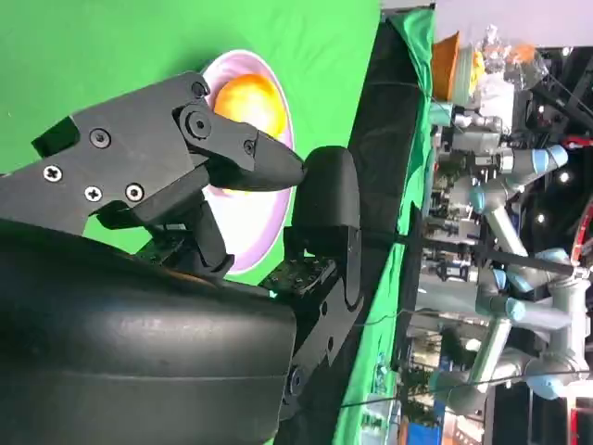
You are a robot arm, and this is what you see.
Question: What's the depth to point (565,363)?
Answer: 111.6 centimeters

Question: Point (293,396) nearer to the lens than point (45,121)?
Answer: Yes

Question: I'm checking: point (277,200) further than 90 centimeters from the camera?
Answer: No

